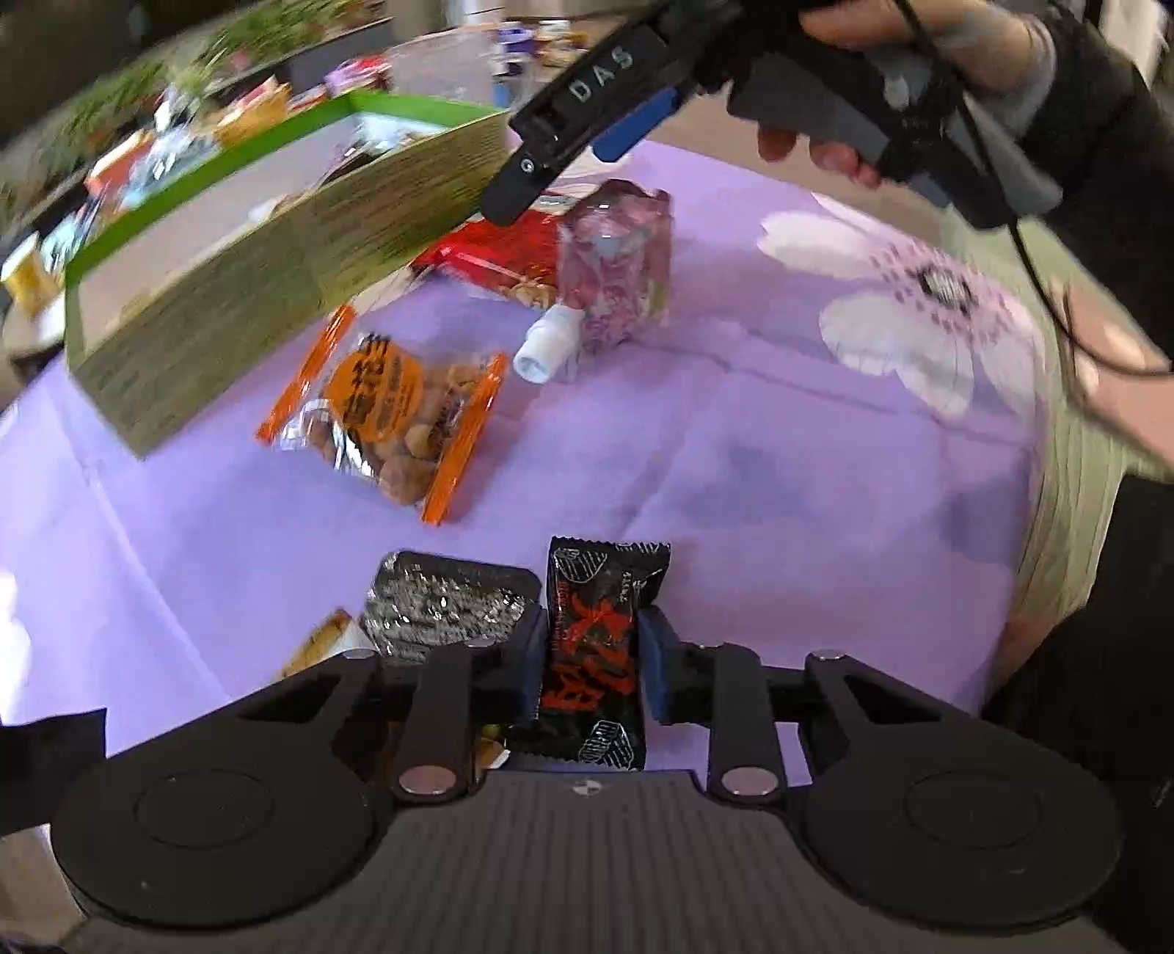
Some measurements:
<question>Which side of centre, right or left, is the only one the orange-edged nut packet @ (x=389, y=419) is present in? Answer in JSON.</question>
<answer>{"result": "left"}</answer>
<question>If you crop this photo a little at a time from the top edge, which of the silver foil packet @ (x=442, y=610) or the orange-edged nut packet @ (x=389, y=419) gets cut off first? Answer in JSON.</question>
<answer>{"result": "the orange-edged nut packet"}</answer>
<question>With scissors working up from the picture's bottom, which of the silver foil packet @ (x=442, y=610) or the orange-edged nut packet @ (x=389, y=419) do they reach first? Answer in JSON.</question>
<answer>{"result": "the silver foil packet"}</answer>
